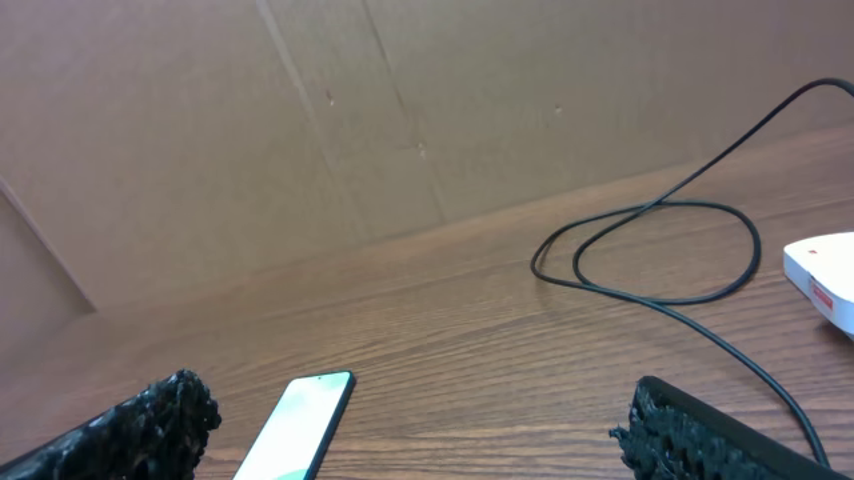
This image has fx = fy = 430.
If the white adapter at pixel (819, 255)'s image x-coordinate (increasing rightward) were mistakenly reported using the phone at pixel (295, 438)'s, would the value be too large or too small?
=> too small
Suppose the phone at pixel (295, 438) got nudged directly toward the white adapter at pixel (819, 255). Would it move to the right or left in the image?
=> right
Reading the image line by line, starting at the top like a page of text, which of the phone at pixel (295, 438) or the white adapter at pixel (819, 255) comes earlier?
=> the white adapter
